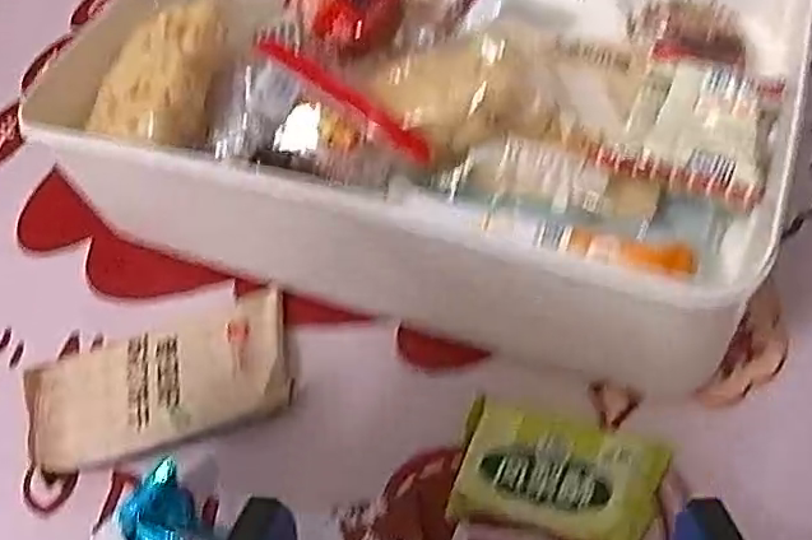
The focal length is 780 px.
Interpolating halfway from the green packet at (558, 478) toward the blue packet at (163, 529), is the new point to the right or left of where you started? Left.
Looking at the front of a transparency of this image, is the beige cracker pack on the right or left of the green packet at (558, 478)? Left.
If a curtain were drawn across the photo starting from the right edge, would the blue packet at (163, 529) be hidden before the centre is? No.
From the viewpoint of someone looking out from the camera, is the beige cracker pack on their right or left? Left.
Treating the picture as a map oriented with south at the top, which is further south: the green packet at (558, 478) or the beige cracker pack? The beige cracker pack.
